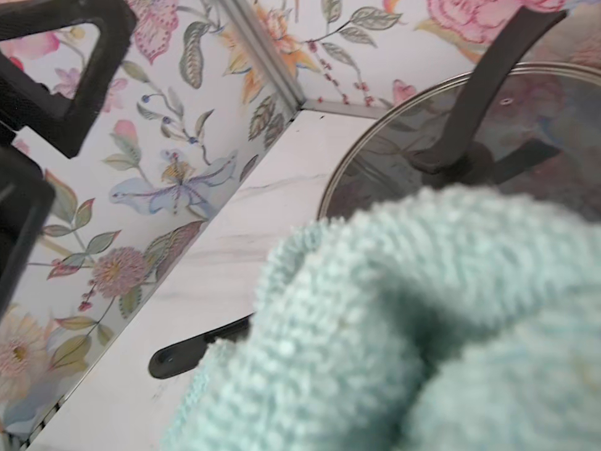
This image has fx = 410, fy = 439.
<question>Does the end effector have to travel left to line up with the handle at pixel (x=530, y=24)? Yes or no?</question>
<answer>No</answer>
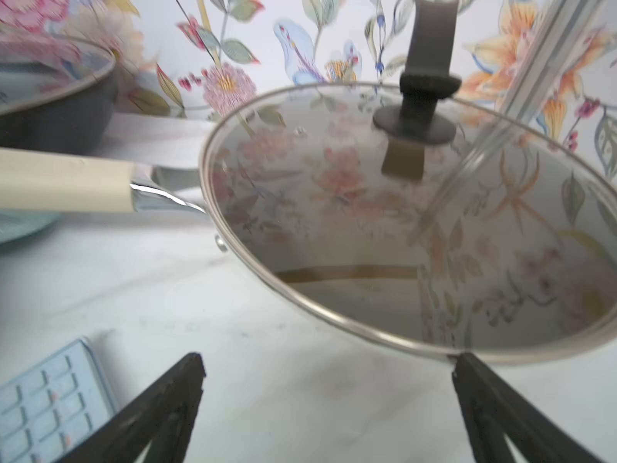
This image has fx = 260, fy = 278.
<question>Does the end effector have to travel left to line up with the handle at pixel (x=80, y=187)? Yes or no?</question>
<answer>Yes</answer>
